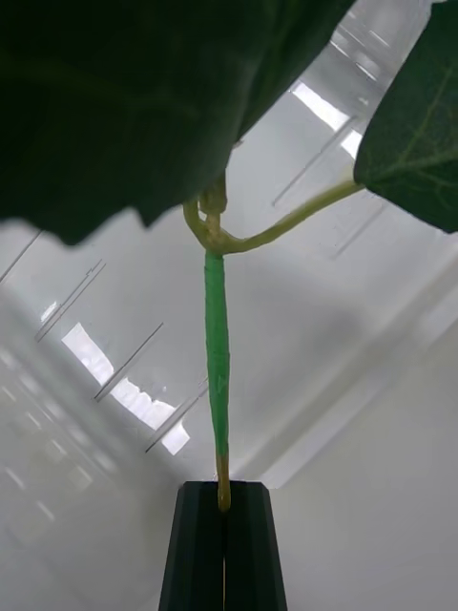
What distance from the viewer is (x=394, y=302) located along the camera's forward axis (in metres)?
0.231

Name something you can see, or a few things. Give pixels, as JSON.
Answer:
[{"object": "green stem", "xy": [216, 363]}]

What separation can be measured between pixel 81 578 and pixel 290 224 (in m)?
0.294

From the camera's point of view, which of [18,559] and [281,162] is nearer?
[281,162]

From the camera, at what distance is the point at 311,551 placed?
0.818 ft

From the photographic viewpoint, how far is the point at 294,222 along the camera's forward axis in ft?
0.769

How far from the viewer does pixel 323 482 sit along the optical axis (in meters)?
0.247

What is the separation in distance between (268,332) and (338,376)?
52 millimetres

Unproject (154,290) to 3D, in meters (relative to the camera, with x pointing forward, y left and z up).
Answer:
(0.250, 0.048, 0.010)

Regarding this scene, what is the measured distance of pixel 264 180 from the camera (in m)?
0.235

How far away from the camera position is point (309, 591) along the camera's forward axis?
9.86 inches

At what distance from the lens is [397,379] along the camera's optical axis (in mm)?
239

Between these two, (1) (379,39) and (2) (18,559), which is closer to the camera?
(1) (379,39)

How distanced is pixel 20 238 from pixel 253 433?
209 millimetres

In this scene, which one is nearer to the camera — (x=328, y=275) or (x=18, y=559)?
(x=328, y=275)

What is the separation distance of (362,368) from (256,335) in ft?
0.227

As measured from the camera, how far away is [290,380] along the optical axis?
0.791 ft

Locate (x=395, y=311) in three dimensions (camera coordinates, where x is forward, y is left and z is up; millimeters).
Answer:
(231, -105, -4)
